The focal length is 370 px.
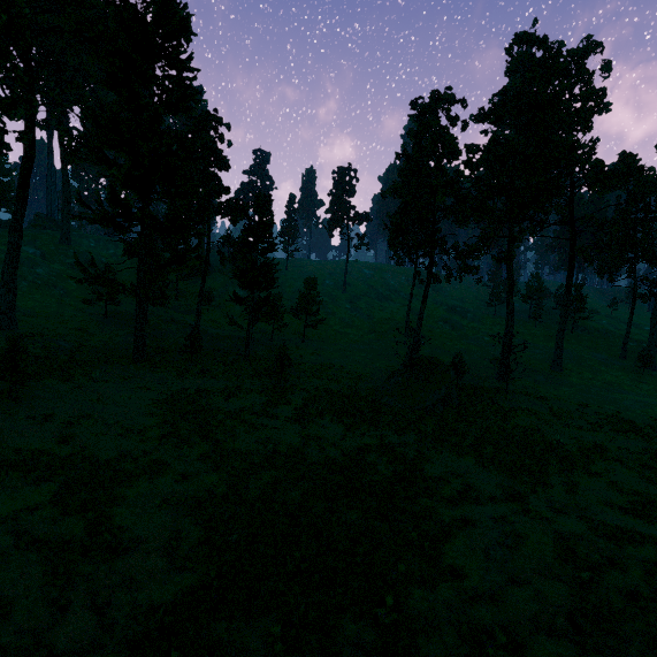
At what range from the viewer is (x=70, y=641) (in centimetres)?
925

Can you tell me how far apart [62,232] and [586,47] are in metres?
76.2

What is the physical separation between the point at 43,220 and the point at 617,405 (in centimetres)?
9365

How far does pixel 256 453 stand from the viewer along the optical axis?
18.9 meters

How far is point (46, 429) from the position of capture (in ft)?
61.6

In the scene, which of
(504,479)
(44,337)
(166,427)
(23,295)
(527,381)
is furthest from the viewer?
(23,295)

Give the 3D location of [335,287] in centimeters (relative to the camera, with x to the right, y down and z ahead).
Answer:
(150, -874, 7658)

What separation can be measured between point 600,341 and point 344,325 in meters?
41.9

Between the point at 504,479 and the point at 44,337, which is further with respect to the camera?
the point at 44,337

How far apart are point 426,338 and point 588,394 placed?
76.7ft

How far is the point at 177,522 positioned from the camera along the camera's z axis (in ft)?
44.1

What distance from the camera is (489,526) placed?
13454 millimetres

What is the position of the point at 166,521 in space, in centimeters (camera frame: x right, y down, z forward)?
(-568, 677, 1345)

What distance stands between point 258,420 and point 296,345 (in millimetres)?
22047

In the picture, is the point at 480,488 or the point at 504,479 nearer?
the point at 480,488

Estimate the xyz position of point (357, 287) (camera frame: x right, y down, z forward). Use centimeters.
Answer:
(621, -895, 7828)

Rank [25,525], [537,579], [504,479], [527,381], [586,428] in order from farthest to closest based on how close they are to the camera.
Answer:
[527,381], [586,428], [504,479], [25,525], [537,579]

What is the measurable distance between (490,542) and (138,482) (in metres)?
13.5

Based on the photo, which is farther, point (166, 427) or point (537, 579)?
point (166, 427)

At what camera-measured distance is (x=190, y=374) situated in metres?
31.1

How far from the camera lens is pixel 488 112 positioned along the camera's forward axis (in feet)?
120

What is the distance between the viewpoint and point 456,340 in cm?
5640

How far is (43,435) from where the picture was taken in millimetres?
18195
